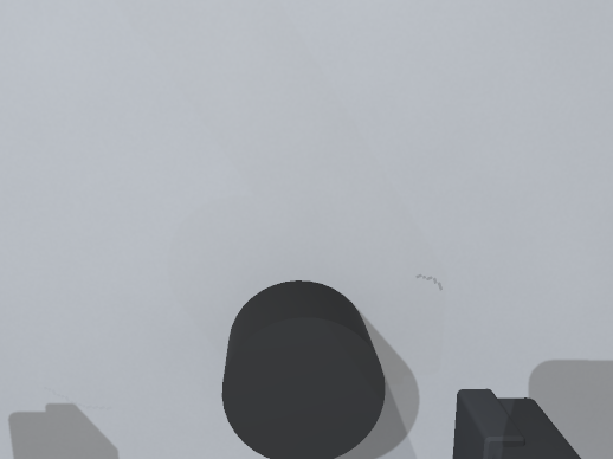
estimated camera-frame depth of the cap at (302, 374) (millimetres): 101
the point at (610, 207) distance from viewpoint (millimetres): 117
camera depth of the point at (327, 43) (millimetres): 105
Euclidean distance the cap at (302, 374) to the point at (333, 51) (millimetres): 57
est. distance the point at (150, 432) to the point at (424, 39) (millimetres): 95
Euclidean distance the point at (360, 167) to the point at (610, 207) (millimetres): 50
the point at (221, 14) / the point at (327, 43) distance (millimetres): 19
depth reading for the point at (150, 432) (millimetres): 123
